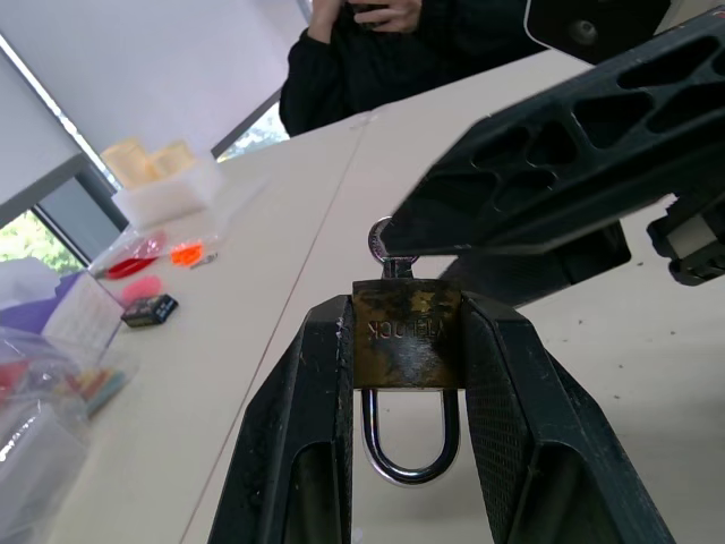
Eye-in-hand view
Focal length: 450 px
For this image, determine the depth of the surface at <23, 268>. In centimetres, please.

36 centimetres

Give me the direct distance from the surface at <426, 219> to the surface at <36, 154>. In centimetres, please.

92 centimetres

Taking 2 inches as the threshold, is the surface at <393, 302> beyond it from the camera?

yes

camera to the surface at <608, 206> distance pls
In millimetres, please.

74 millimetres

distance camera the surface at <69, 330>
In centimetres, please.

35 centimetres

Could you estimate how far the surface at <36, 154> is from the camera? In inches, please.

30 inches

